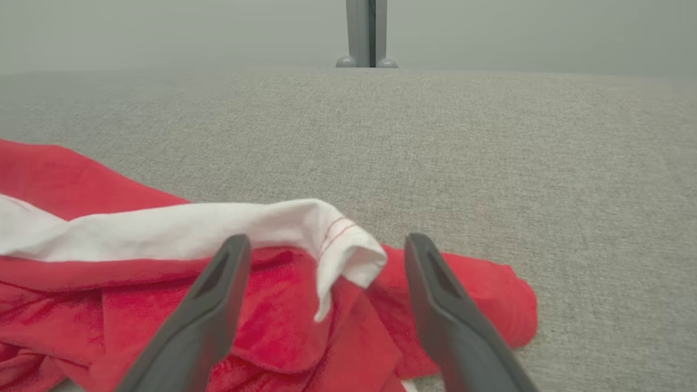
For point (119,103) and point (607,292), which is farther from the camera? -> point (119,103)
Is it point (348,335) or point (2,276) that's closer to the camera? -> point (348,335)
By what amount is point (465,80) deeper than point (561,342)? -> 18.7 centimeters
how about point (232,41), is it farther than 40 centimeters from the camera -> yes
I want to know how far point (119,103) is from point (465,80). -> 31.8 centimeters
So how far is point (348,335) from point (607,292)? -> 13.1 centimeters
